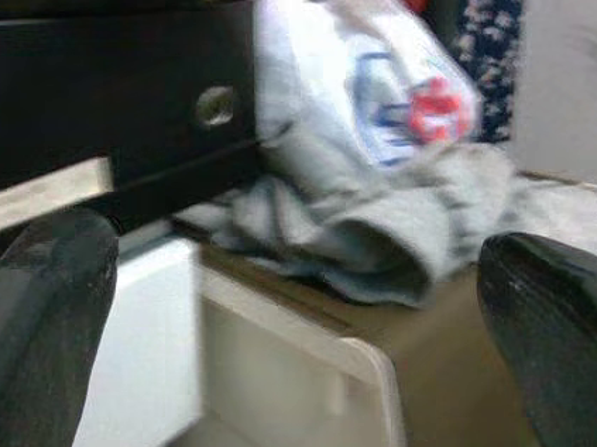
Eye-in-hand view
Input: Do you think the bag at 369,89 or the stool at 369,384 is closer to the camera? Answer in a sentence.
Output: The stool is nearer.
Input: Do you think the point at 99,265 or the point at 364,250 is closer to the camera? Answer in a sentence.
Output: The point at 99,265 is nearer.
Input: Do you think the point at 511,220 or the point at 123,150 is closer to the camera? Answer in a sentence.
Output: The point at 123,150 is nearer.
Input: The point at 394,275 — depth? Roughly is fine. Tell me briefly.
Output: 34 cm, roughly.
